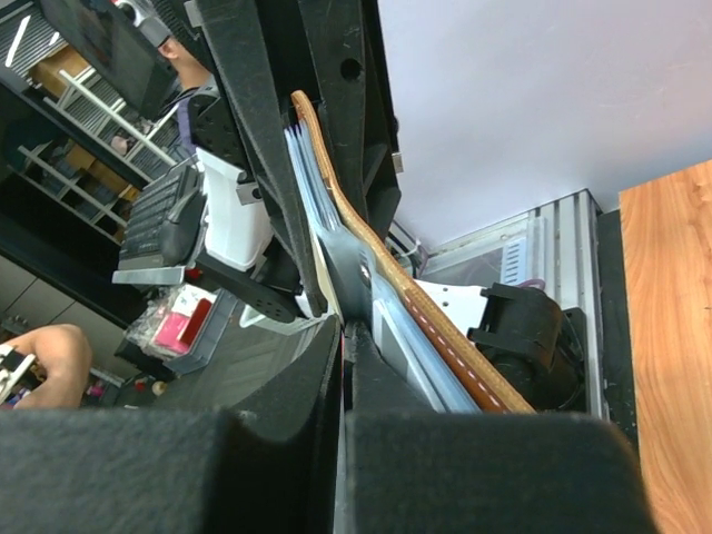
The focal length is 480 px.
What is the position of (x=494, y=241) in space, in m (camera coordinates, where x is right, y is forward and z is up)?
(0.218, 0.746, 0.039)

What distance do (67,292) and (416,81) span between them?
3.899 metres

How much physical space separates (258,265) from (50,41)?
4490mm

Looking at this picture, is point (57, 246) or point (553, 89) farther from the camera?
point (57, 246)

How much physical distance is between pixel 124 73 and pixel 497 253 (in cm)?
58.4

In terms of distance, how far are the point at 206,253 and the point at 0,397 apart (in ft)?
1.922

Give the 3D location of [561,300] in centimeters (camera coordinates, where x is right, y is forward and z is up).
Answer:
(25.5, 58.6, -4.2)

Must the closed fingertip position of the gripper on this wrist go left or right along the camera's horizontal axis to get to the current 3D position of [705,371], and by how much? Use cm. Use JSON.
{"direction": "right", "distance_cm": 32.0}

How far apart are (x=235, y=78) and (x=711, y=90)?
0.586m

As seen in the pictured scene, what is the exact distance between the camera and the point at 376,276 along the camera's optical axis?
11.2 centimetres

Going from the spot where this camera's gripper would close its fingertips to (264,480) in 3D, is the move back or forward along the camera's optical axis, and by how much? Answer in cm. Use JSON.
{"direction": "back", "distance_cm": 10.2}

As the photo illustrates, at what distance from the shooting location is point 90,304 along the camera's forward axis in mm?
3814

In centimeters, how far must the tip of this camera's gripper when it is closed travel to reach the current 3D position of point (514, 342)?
30.6

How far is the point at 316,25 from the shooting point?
16.7cm

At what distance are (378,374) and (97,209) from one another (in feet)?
15.894

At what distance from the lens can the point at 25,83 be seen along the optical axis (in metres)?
3.779

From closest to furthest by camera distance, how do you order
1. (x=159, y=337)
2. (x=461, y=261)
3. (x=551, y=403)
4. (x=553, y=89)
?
(x=551, y=403)
(x=553, y=89)
(x=461, y=261)
(x=159, y=337)

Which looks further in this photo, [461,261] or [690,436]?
[461,261]

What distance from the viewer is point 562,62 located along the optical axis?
55.2 centimetres

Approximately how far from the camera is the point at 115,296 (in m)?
4.037

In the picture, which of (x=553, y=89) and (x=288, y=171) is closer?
(x=288, y=171)

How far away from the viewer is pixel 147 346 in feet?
11.808

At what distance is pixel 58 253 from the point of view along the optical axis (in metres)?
3.793

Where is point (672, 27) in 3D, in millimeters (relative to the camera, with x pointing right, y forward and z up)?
(336, 493, 254)

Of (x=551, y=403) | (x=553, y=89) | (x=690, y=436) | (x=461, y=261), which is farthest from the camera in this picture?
(x=461, y=261)

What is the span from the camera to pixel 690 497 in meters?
0.375

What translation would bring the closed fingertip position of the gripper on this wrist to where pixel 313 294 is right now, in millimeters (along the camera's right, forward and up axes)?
(-12, 11, 10)
